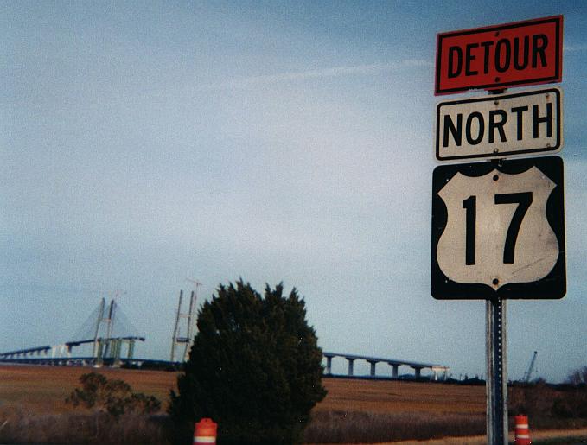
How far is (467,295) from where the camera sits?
3053 millimetres

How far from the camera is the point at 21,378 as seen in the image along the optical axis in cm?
3794

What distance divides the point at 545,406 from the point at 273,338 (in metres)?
26.5

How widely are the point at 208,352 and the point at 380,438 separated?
10091mm

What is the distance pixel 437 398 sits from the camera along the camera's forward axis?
46219mm

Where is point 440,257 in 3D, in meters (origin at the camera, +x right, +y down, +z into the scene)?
(0.68, 0.16, 3.15)

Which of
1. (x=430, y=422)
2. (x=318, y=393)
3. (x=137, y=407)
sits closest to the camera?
(x=318, y=393)

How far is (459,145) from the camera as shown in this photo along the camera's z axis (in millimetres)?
3318

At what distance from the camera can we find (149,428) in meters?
20.8

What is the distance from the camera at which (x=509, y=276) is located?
2961 mm

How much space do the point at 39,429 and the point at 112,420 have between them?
2.24m

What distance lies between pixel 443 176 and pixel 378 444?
2161 centimetres

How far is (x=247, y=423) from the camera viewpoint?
55.0 ft

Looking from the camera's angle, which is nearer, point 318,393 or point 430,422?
point 318,393

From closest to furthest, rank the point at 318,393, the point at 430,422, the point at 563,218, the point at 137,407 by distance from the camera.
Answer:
the point at 563,218, the point at 318,393, the point at 137,407, the point at 430,422

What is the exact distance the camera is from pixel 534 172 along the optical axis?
305cm

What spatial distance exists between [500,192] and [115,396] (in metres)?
22.5

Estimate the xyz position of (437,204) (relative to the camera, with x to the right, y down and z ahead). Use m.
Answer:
(0.69, -0.09, 3.24)

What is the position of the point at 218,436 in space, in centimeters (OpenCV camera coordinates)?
(-184, 523, 1664)

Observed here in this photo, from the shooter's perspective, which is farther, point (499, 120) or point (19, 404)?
point (19, 404)

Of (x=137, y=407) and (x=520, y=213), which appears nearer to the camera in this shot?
(x=520, y=213)

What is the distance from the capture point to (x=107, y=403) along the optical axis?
2309cm

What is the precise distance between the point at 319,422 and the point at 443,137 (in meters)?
22.5
